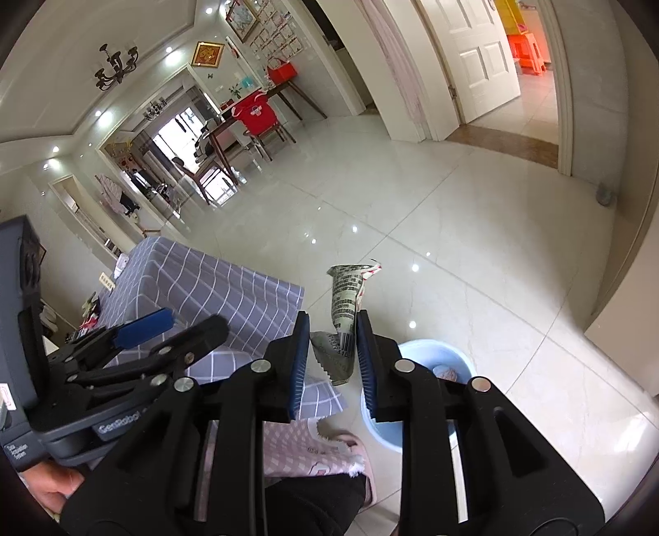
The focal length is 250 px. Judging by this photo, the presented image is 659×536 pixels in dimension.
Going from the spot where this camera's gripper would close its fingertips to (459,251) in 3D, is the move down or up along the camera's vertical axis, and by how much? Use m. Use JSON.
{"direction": "up", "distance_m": 0.048}

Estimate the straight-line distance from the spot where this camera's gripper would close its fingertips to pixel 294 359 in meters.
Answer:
0.048

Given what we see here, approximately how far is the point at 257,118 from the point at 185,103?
284.9 centimetres

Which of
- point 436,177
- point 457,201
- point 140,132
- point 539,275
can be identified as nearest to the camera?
point 539,275

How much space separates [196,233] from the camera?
2.426m

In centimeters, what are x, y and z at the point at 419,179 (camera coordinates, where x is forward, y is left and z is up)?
(124.9, -45.8, 39.6)

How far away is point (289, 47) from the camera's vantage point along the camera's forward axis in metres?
2.121

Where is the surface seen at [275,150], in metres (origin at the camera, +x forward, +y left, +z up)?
(2.912, 0.703, 1.296)

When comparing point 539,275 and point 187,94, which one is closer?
point 539,275

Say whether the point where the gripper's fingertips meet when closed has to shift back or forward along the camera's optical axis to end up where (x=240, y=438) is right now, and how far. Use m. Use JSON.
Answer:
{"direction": "back", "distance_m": 0.083}

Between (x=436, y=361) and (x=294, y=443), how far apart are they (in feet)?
1.225

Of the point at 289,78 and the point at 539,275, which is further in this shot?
the point at 289,78

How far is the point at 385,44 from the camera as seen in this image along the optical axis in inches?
39.41

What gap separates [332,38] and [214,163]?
195.5 cm

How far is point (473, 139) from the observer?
125.7cm

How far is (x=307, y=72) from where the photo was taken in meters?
2.367

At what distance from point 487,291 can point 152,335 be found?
0.865 m

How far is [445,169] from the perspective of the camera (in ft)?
3.949

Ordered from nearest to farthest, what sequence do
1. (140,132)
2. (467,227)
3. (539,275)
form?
1. (539,275)
2. (467,227)
3. (140,132)

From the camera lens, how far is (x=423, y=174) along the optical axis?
126.2 cm

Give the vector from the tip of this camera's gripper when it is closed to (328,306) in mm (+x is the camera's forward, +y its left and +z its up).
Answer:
(875, 15, -172)

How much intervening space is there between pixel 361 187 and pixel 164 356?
1.447m

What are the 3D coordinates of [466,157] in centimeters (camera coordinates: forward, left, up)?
(118.7, -74.2, 53.8)

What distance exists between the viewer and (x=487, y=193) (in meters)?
0.968

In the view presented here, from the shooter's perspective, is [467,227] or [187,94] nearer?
[467,227]

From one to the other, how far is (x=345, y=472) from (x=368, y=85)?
1.875 metres

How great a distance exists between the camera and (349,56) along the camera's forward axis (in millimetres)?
2063
